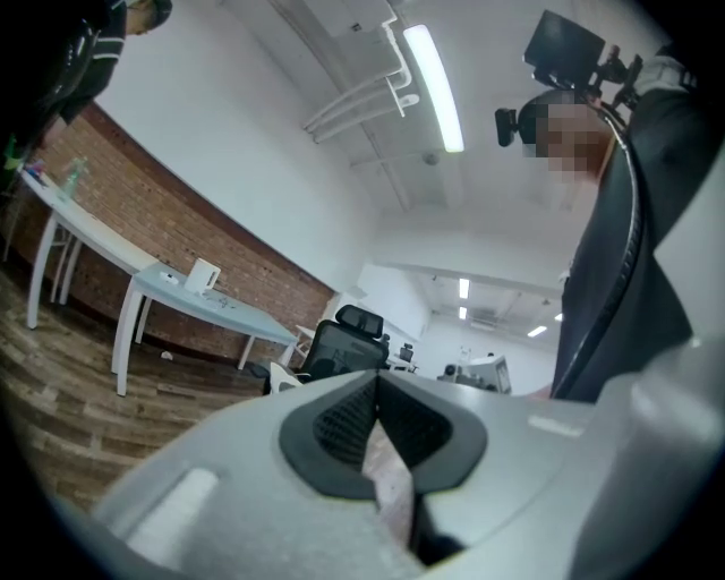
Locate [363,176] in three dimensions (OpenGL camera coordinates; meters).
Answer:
(-0.062, 1.702, -2.351)

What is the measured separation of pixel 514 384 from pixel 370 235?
6.86 meters

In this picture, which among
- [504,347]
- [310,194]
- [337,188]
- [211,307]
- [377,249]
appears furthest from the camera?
[504,347]

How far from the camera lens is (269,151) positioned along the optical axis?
1297 millimetres

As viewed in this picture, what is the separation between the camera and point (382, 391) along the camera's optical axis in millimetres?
97

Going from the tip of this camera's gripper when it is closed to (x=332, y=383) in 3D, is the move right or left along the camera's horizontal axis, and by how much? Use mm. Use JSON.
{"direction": "left", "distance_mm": 27}

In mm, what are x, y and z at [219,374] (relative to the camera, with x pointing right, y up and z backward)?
(-1427, -850, -1228)

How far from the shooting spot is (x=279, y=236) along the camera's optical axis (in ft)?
5.42

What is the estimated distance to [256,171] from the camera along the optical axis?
127.8cm

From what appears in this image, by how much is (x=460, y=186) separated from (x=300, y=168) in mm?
2068

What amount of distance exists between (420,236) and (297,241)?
175.2 cm

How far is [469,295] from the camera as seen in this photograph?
14.726ft

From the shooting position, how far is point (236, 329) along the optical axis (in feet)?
2.98

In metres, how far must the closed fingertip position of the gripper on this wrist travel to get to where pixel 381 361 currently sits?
1.00

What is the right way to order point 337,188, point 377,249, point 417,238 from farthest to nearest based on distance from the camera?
point 377,249
point 417,238
point 337,188

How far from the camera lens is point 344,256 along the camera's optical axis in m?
2.51

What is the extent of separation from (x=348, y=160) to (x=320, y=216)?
3.299 feet

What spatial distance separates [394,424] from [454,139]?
192.3 cm

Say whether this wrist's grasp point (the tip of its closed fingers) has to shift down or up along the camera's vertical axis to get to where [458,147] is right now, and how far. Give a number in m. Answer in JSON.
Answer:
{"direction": "up", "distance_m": 1.347}

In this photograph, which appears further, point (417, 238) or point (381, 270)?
point (381, 270)

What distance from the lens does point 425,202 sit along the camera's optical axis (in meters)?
2.58

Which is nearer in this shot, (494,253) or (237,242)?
(237,242)

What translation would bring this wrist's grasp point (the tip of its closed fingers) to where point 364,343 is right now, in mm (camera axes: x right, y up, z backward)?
(-27, -316, -953)

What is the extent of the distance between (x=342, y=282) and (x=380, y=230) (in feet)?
3.74

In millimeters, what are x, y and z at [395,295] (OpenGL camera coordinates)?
(713, -211, -4162)

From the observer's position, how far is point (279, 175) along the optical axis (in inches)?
57.82

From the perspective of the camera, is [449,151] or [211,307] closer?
[211,307]
